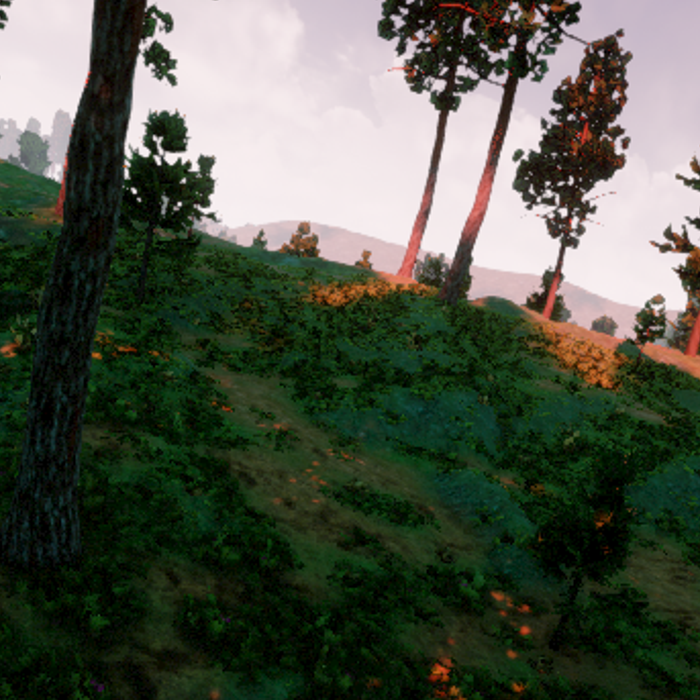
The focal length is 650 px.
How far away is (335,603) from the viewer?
996 centimetres

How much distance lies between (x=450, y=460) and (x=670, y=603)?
6.47 metres

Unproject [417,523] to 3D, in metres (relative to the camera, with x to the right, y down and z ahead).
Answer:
(1.49, 3.82, 13.76)

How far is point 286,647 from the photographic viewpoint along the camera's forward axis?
816 centimetres

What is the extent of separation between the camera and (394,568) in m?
11.5

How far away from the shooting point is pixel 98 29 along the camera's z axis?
710cm

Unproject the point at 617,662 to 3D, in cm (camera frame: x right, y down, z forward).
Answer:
(461, 536, 1034)

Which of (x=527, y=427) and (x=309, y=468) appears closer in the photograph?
(x=309, y=468)

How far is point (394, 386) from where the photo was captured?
68.4ft

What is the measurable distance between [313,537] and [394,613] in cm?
226

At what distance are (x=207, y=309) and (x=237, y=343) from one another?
2895 millimetres

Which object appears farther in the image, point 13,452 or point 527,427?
point 527,427

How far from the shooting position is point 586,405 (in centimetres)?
2387

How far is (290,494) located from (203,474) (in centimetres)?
194

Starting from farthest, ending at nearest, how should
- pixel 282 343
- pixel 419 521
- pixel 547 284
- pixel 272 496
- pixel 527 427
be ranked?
pixel 547 284 → pixel 282 343 → pixel 527 427 → pixel 419 521 → pixel 272 496

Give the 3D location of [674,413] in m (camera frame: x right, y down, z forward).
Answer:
(13.68, 2.74, 26.79)

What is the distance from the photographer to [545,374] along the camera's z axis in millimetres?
26809

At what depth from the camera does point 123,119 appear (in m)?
7.42

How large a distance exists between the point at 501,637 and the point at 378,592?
227cm

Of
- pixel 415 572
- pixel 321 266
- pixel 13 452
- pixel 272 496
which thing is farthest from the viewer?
pixel 321 266

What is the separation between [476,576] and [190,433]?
7074 millimetres

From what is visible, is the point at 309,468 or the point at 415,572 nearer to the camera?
the point at 415,572

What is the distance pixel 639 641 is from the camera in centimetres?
1101
